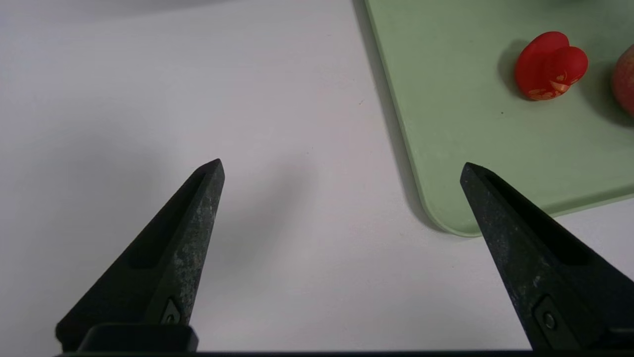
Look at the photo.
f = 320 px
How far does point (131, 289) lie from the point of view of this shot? 67 millimetres.
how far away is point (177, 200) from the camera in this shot 95 millimetres.
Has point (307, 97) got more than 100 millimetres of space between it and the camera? Yes.
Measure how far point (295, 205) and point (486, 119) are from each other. 165 millimetres.
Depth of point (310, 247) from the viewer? 228 millimetres.
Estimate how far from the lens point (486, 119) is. 252 millimetres.
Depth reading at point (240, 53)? 250 millimetres.
